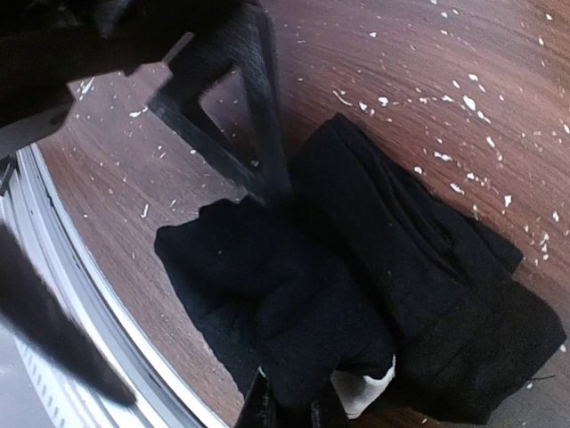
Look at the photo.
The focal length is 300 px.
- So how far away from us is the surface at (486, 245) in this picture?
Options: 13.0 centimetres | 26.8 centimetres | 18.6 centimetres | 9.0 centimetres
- 9.0 centimetres
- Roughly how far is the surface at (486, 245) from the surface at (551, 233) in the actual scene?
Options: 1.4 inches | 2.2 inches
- 1.4 inches
